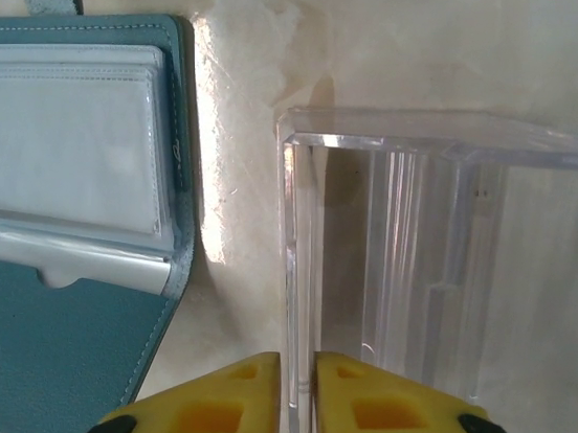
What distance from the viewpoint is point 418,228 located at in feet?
0.42

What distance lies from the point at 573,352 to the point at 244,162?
119mm

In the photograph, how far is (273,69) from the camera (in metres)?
0.13

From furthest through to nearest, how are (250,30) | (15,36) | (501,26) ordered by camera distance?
(15,36), (250,30), (501,26)

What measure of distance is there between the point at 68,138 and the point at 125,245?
0.04m

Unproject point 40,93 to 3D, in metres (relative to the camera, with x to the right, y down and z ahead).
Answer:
(-0.088, -0.043, 0.145)

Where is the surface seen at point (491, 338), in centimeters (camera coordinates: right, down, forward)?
(6.5, 3.9, 13.0)

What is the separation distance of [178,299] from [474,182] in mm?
106

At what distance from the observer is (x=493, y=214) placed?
119 mm

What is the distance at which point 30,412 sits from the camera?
13.0 cm

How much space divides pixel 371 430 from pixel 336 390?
0.01m

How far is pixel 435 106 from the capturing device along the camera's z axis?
11.5 cm

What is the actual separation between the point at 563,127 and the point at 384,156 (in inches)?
1.86

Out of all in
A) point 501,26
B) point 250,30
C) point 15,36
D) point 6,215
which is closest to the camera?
point 501,26

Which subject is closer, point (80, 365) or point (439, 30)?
point (439, 30)

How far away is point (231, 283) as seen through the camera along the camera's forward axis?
156 mm

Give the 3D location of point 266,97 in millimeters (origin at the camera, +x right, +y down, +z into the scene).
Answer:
(-7, -37, 130)

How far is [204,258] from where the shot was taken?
0.16 metres

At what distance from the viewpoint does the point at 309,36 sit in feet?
0.40

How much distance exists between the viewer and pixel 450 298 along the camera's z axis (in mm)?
131

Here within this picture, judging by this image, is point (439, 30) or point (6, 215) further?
point (6, 215)
